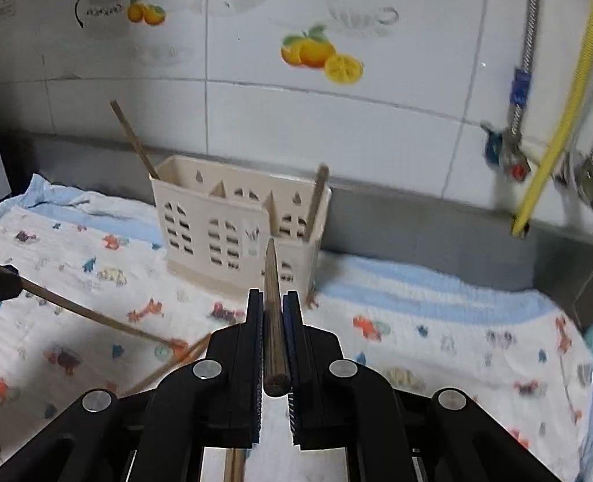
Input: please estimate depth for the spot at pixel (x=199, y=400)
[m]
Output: About 0.070 metres
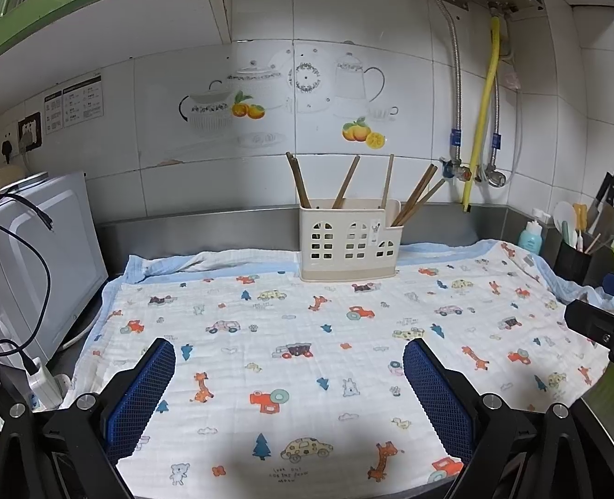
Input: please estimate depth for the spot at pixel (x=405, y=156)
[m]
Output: About 0.610 metres
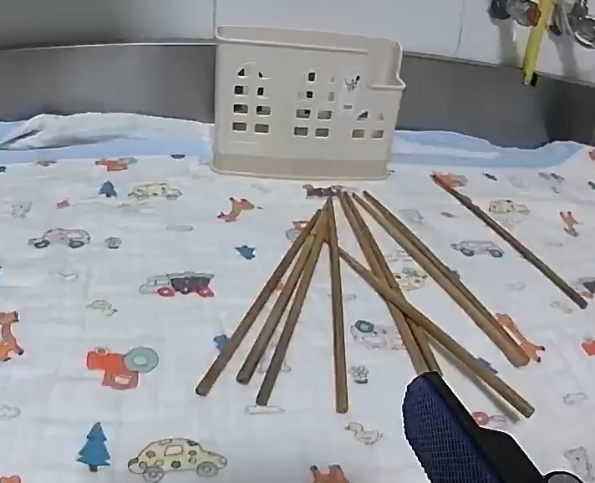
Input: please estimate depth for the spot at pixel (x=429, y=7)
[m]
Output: About 0.611 metres
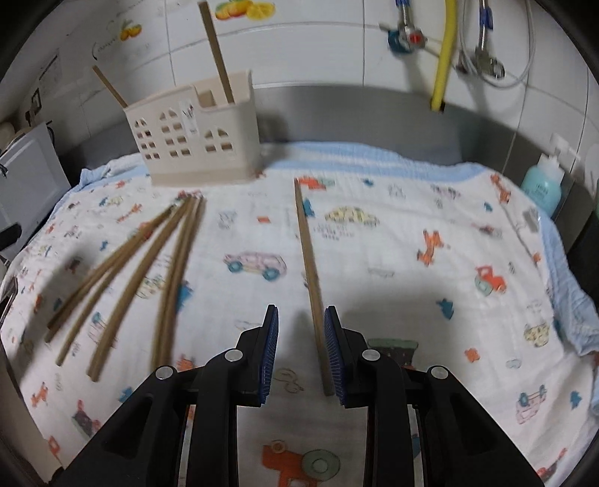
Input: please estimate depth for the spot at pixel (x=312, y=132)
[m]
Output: About 0.335 metres
